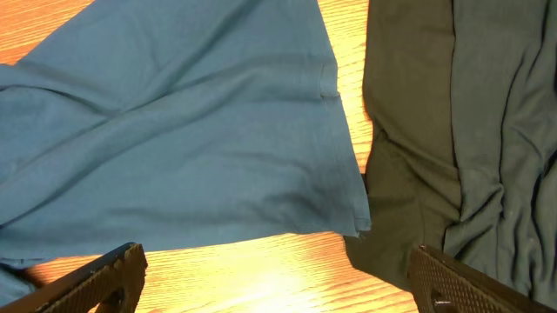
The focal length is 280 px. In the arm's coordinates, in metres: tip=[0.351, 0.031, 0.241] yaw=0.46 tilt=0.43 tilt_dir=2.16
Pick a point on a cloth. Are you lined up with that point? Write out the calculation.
Cloth: pixel (177, 147)
Where the gripper would land: (289, 184)
Gap right in the picture ≈ -0.144 m
Gap up in the picture ≈ 0.046 m
Picture right, in the arm's axes = (cos(yaw), sin(yaw)) = (cos(0.46), sin(0.46)) = (0.896, 0.444)
Picture up, in the arm's axes = (-sin(yaw), cos(yaw)) = (-0.444, 0.896)
Move = gap right × picture right + gap up × picture up = -0.144 × (0.896, 0.444) + 0.046 × (-0.444, 0.896) = (-0.149, -0.023) m
Goal = tip + move = (0.351, 0.031) + (-0.149, -0.023) = (0.202, 0.008) m
Distance to move = √((-0.149)² + (-0.023)²) = 0.151 m
Lined up (within 0.02 m)? 0.151 ≥ 0.02, so no
